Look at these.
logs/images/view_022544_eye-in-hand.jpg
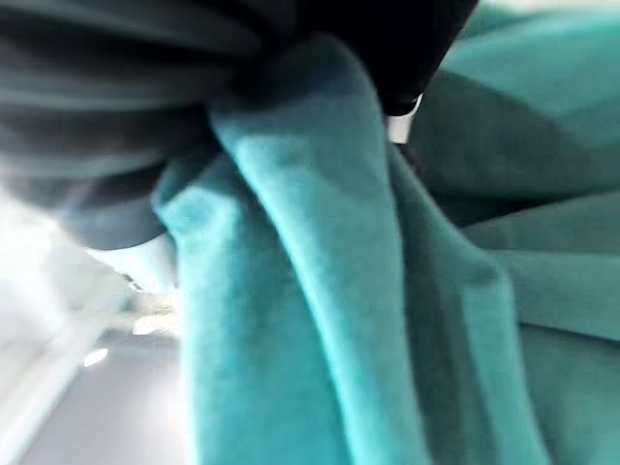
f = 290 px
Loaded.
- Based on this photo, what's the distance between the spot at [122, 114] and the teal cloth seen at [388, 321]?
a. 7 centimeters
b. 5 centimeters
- a. 7 centimeters
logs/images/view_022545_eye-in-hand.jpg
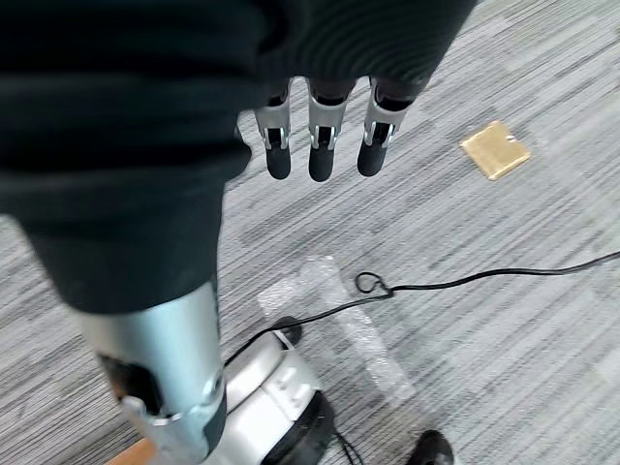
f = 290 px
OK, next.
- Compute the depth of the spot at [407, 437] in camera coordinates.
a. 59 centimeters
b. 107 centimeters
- a. 59 centimeters
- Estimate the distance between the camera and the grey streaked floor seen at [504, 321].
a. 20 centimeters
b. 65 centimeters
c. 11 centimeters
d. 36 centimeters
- b. 65 centimeters
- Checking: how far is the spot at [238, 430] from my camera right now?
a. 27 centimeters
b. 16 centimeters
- a. 27 centimeters
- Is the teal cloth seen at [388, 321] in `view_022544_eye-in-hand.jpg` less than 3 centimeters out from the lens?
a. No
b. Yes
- a. No
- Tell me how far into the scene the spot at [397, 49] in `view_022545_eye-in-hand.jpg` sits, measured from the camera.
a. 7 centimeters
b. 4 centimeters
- a. 7 centimeters
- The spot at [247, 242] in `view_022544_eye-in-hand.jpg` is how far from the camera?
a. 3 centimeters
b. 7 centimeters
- b. 7 centimeters
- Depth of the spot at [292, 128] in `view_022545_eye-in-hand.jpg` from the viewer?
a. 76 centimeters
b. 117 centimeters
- a. 76 centimeters
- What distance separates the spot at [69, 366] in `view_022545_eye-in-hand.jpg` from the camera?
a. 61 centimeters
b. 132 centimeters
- a. 61 centimeters
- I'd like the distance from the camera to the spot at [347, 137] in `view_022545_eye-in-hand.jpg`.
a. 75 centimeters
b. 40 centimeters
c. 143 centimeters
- a. 75 centimeters
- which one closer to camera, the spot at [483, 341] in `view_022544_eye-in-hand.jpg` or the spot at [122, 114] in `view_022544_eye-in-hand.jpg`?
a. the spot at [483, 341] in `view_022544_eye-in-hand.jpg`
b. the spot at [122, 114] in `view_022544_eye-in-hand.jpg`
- b. the spot at [122, 114] in `view_022544_eye-in-hand.jpg`
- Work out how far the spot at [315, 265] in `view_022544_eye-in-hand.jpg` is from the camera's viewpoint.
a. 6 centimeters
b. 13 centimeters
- a. 6 centimeters
